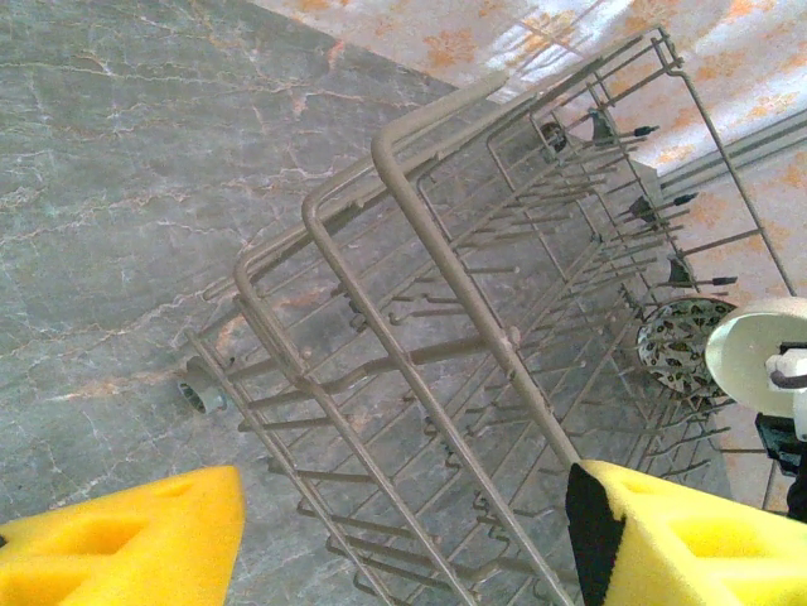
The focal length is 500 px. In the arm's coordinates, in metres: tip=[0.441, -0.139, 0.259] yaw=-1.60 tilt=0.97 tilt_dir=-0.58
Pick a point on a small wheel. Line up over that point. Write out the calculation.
Small wheel: pixel (197, 385)
Where the gripper would land: (149, 480)
Gap right in the image ≈ 0.014 m
Gap up in the image ≈ 0.052 m
Image right, in the arm's axes = (cos(yaw), sin(yaw)) = (cos(-1.60), sin(-1.60)) = (-0.029, -1.000)
Image up, in the arm's axes = (-sin(yaw), cos(yaw)) = (1.000, -0.029)
Move = gap right · image right + gap up · image up = 0.014 · (-0.029, -1.000) + 0.052 · (1.000, -0.029) = (0.052, -0.016) m
Target = tip + move = (0.441, -0.139) + (0.052, -0.016) = (0.493, -0.155) m
Distance to move = √(0.052² + (-0.016)²) = 0.054 m
Lined up before the move (within 0.02 m)? 0.054 ≥ 0.02, so no
